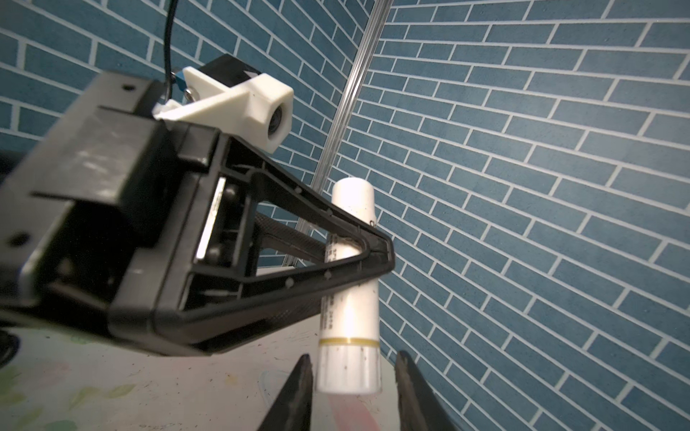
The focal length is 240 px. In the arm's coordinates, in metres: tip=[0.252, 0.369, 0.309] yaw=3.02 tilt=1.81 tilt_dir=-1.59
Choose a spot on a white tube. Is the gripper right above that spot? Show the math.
White tube: at (351, 306)
Going straight down, the gripper lands at: (348, 364)
Offset right in the picture ≈ -0.007 m
Offset up in the picture ≈ 0.004 m
Picture right, in the arm's axes = (cos(yaw), sin(yaw)) = (cos(3.02), sin(3.02)) = (-0.993, 0.121)
Picture up, in the arm's axes = (-sin(yaw), cos(yaw)) = (-0.121, -0.993)
Move = offset right × picture right + offset up × picture up = -0.007 × (-0.993, 0.121) + 0.004 × (-0.121, -0.993) = (0.006, -0.005) m
New position = tip + move = (0.252, 0.369) + (0.006, -0.005) = (0.258, 0.364) m
Length of the move = √(0.006² + (-0.005)²) = 0.008 m
Lined up (within 0.02 m)? 0.008 < 0.02, so yes
